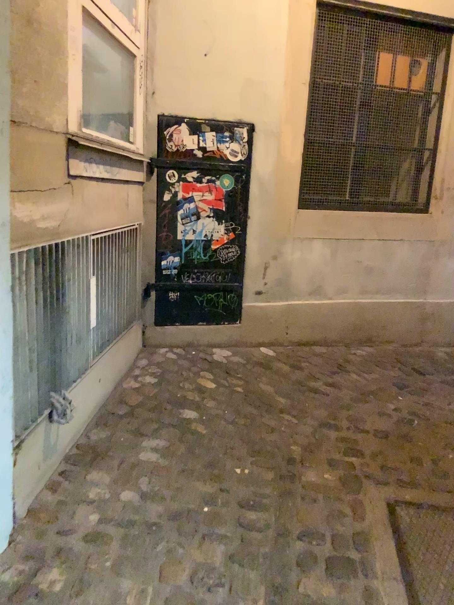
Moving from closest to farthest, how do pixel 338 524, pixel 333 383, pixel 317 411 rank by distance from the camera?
1. pixel 338 524
2. pixel 317 411
3. pixel 333 383

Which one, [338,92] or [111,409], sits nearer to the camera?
[111,409]

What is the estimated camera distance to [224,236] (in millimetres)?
3152

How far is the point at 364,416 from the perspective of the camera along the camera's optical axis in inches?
100

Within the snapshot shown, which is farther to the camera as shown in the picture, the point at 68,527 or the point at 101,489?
the point at 101,489

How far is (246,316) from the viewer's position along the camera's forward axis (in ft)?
10.9

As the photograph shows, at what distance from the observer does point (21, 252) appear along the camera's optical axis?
1.52 m

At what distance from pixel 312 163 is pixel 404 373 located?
4.87 ft

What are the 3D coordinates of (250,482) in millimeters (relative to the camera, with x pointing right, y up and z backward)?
(97, -735, -1972)

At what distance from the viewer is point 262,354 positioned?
3.27m

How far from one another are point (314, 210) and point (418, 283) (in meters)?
1.00

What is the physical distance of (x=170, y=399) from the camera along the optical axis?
2557 mm

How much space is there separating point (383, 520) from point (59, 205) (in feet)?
5.31

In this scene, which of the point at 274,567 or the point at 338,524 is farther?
the point at 338,524

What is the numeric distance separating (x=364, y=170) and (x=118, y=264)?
189cm

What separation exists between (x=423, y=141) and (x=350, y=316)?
1382 mm

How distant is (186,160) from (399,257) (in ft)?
5.54

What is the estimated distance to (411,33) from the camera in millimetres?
3381

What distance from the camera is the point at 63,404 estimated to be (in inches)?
77.2

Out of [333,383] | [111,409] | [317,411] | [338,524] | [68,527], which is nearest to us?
[68,527]

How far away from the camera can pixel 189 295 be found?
10.4ft

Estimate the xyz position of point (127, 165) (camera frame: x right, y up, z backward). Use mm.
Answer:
(-510, 676, -2590)

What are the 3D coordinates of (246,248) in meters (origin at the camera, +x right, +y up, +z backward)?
(0.13, 0.31, -3.22)
